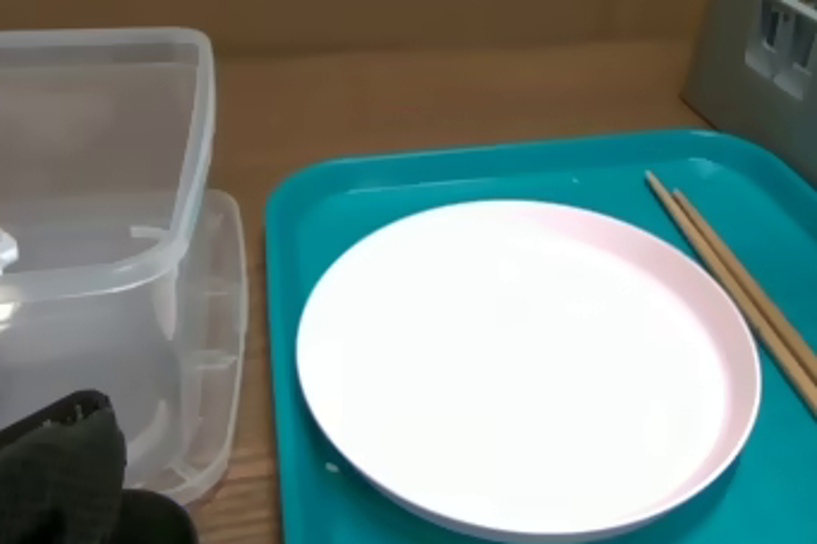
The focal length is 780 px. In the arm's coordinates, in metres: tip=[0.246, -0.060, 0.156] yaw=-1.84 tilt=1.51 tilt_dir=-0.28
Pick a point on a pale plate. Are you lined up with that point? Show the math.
Pale plate: pixel (528, 363)
Going straight down, the gripper lands: below the image
Error right in the image ≈ 0.026 m
Error up in the image ≈ 0.178 m
Image right, in the arm's axes = (cos(yaw), sin(yaw)) = (cos(-1.84), sin(-1.84)) = (-0.266, -0.964)
Image up, in the arm's axes = (-sin(yaw), cos(yaw)) = (0.964, -0.266)
Move = error right × image right + error up × image up = 0.026 × (-0.266, -0.964) + 0.178 × (0.964, -0.266) = (0.165, -0.072) m
Target = tip + move = (0.246, -0.060) + (0.165, -0.072) = (0.411, -0.132) m
Length of the move = √(0.165² + (-0.072)²) = 0.180 m
Lined up (within 0.02 m)? 0.180 ≥ 0.02, so no
